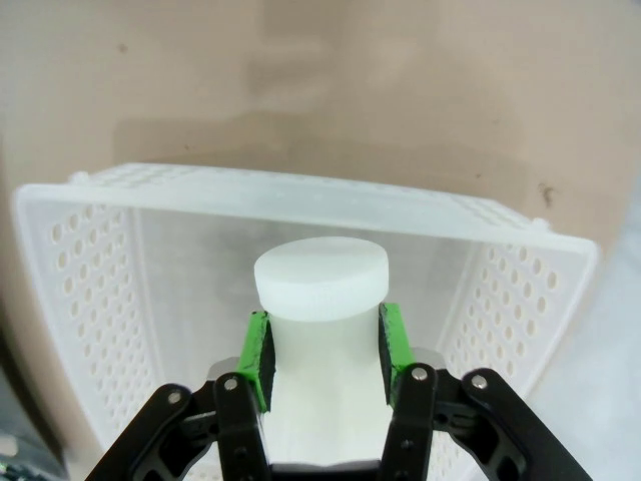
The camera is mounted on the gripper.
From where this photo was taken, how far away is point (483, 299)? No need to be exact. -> Maybe 186 mm.
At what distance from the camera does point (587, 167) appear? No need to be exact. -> Maybe 173 mm.
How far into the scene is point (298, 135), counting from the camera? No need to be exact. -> Looks like 166 mm.
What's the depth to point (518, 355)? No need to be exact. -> Approximately 146 mm.
